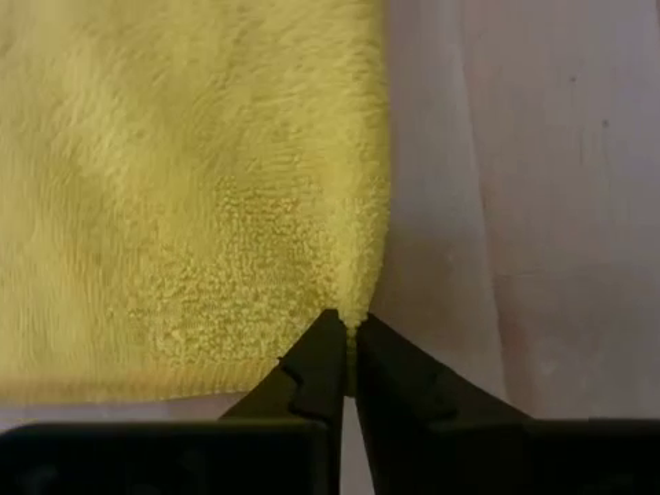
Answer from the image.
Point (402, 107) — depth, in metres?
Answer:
0.114 metres
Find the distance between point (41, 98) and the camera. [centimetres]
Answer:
12.1 centimetres
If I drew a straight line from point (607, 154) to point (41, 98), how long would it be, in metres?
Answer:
0.149 metres
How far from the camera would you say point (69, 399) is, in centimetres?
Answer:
11.7 centimetres
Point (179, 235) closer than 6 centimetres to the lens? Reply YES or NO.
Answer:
NO
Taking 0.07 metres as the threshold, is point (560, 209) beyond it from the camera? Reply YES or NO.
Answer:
YES
